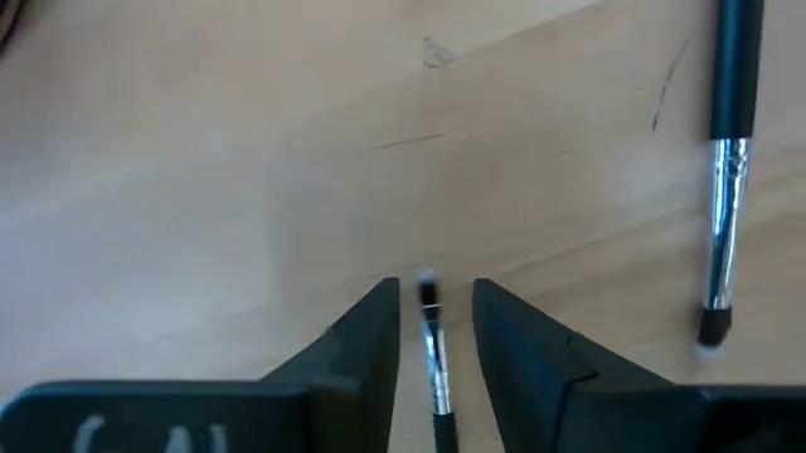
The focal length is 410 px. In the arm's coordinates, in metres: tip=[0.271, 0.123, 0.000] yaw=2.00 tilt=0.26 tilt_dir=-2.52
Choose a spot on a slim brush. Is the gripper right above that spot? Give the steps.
Slim brush: pixel (437, 366)
Going straight down, the gripper lands at: (443, 302)
Error right in the picture ≈ -0.001 m
Error up in the picture ≈ -0.017 m
Picture right, in the arm's axes = (cos(yaw), sin(yaw)) = (cos(2.00), sin(2.00)) = (-0.416, 0.909)
Picture up, in the arm's axes = (-sin(yaw), cos(yaw)) = (-0.909, -0.416)
Move = error right × picture right + error up × picture up = -0.001 × (-0.416, 0.909) + (-0.017) × (-0.909, -0.416) = (0.016, 0.006) m
Goal = tip + move = (0.271, 0.123) + (0.016, 0.006) = (0.287, 0.129) m
Distance to move = √(0.016² + 0.006²) = 0.017 m
Lined up (within 0.02 m)? 0.017 < 0.02, so yes
